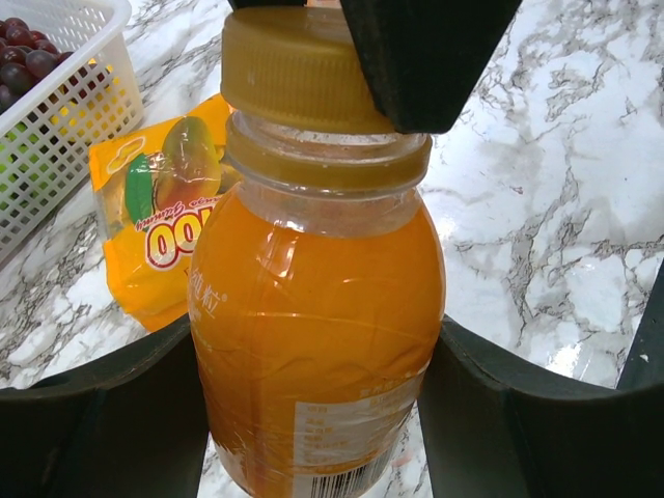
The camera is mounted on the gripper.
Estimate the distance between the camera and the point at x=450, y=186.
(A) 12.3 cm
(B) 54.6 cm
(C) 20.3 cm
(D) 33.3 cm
D
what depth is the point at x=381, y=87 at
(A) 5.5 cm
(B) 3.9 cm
A
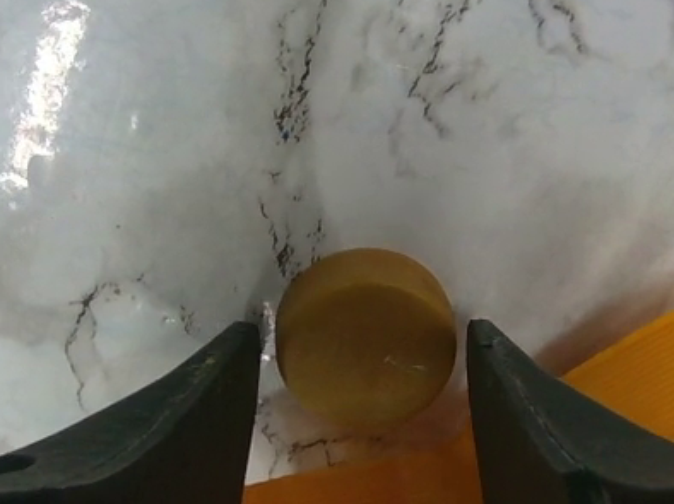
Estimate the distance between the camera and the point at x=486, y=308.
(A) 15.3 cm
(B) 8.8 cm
A
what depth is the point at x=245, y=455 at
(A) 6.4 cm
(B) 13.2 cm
B
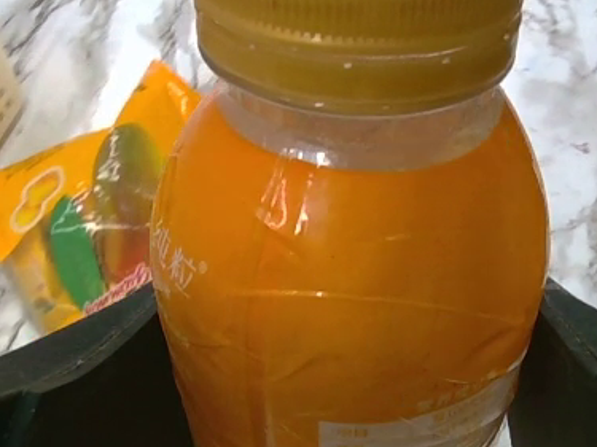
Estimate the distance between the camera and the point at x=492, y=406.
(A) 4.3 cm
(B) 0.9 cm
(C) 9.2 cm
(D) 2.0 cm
C
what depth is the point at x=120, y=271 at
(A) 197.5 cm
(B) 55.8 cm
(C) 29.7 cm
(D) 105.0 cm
C
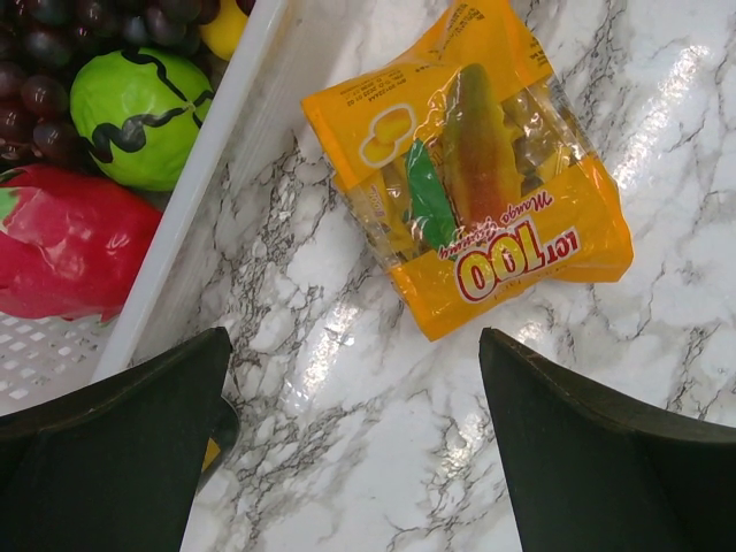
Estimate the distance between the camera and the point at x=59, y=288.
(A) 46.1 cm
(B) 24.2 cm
B
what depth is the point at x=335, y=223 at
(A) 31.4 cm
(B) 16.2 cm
A
